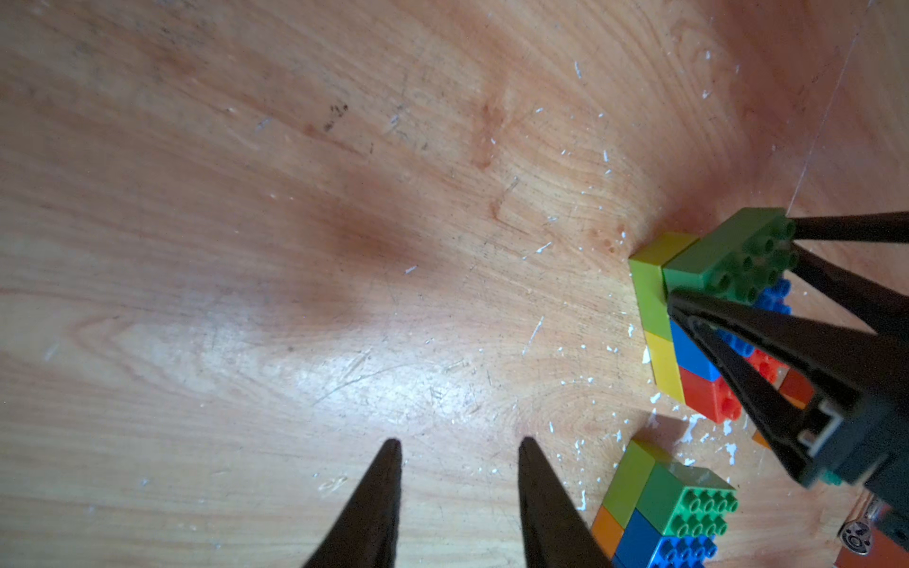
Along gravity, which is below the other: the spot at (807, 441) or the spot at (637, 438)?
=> spot at (637, 438)
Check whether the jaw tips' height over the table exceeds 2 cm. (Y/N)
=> Y.
